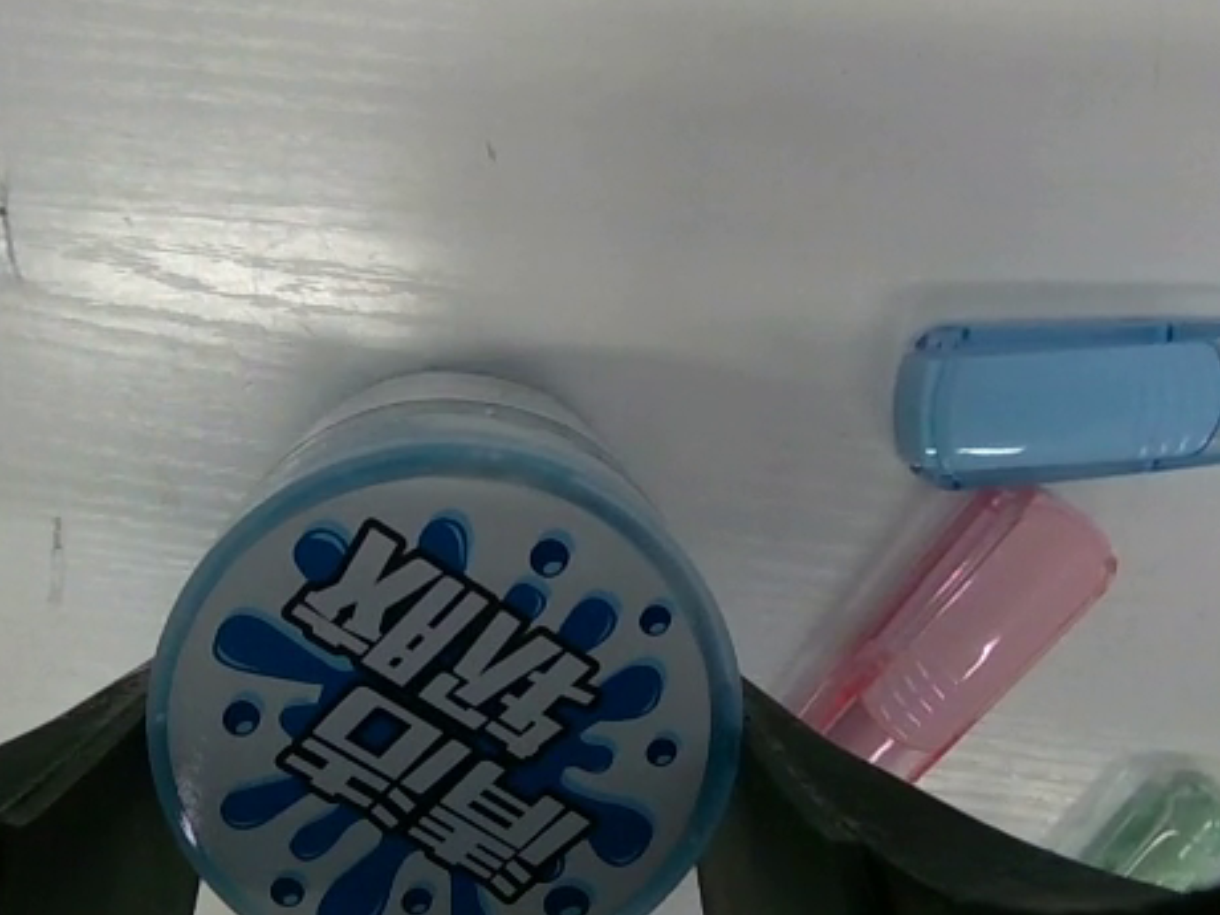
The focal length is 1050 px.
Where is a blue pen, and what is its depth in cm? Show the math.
Location: (1006, 404)
Endpoints: (1116, 321), (1124, 472)
Size in the image = sqrt((1124 - 1116)^2 + (472 - 321)^2) = 151 px
Physical size ≈ 2.5 cm
Depth = focal length * physical size / size in the image = 1050 * 2.5 / 151 = 17.4 cm
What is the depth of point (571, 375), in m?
0.178
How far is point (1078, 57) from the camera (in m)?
0.164
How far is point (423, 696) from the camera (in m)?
0.109
